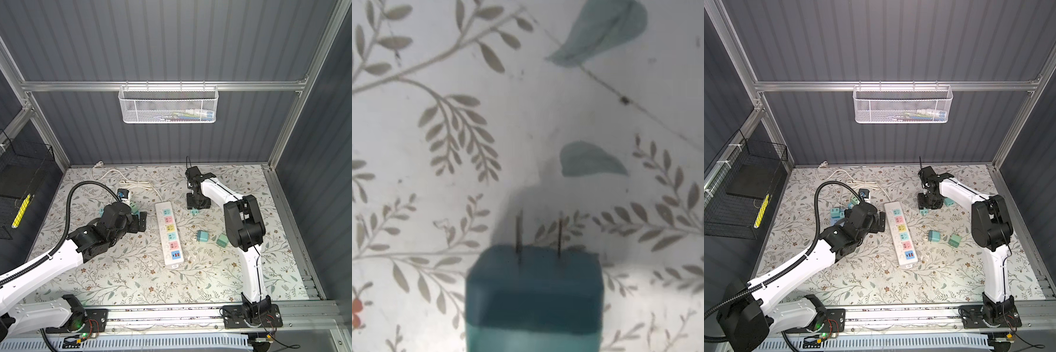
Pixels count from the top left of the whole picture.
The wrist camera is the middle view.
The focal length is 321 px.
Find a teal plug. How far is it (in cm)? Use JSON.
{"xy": [534, 324], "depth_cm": 9.0}
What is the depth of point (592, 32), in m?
0.100
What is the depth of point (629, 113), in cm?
10.5
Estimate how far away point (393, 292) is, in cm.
12.0
